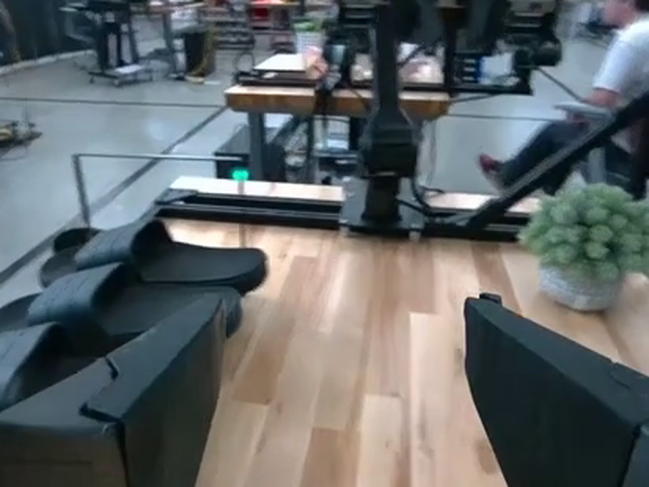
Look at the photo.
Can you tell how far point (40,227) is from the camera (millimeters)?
approx. 2789 millimeters
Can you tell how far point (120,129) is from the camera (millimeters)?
approx. 4398 millimeters
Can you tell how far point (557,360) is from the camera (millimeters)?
approx. 77 millimeters
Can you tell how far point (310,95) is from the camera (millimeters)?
approx. 1806 millimeters
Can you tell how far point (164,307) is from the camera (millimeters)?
approx. 502 millimeters
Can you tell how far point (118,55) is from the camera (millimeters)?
approx. 5248 millimeters
